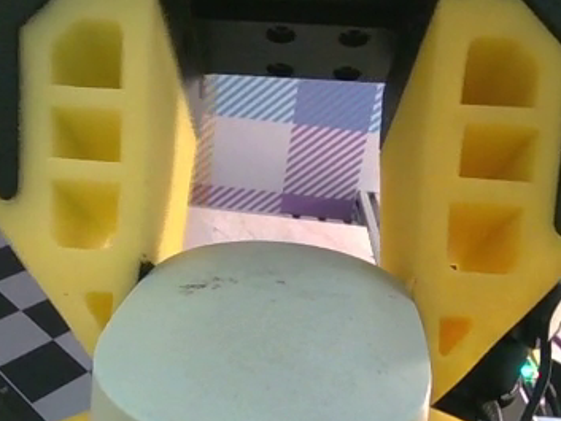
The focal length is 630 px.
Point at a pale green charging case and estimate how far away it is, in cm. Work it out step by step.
Location: (256, 358)
Endpoints: (89, 417), (426, 417)
Size in pixels = 426 - 89 = 337 px
True size ≈ 3.7 cm
Distance = focal length × true size / size in pixels = 630 × 3.7 / 337 = 6.9 cm
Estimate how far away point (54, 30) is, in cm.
9.0
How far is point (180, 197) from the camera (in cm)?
12.0
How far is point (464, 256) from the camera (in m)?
0.101
